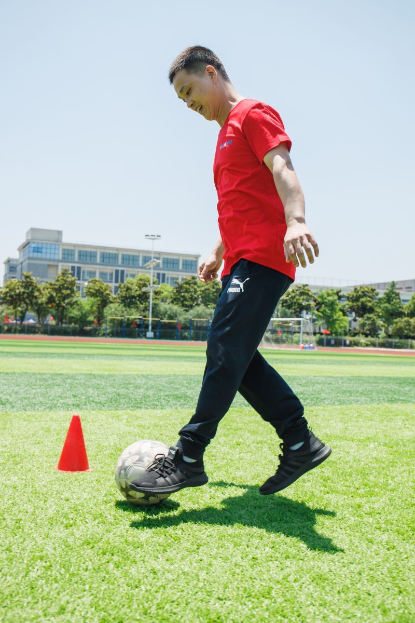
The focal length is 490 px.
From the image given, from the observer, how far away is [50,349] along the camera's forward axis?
2328 centimetres

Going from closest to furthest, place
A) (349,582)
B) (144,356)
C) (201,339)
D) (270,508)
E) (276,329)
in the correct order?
(349,582) < (270,508) < (144,356) < (276,329) < (201,339)

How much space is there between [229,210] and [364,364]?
1980cm

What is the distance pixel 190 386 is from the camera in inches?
342

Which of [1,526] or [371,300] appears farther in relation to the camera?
[371,300]

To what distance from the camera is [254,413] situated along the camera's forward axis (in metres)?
5.82

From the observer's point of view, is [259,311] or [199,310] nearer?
[259,311]

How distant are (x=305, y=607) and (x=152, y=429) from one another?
10.0ft

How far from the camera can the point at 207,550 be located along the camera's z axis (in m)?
1.91

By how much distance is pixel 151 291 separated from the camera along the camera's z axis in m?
54.2

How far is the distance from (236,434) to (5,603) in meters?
3.05

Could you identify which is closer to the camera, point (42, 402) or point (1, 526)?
point (1, 526)

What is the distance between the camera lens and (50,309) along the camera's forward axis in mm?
58906

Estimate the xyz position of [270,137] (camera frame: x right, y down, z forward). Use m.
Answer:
(0.31, -0.87, 2.46)

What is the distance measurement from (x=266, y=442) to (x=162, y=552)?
2348 mm

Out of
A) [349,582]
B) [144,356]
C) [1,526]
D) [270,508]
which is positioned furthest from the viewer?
[144,356]

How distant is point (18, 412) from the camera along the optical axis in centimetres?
518

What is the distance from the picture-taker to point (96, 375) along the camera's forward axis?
10.3 metres

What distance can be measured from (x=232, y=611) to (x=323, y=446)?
127 cm

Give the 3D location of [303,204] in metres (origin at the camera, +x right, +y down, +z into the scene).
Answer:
(0.46, -0.51, 2.35)

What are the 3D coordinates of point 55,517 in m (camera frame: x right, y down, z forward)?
(-0.69, 0.93, 2.22)

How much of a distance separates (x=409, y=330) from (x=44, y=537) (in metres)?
71.7

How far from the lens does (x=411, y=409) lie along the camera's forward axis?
21.2 ft
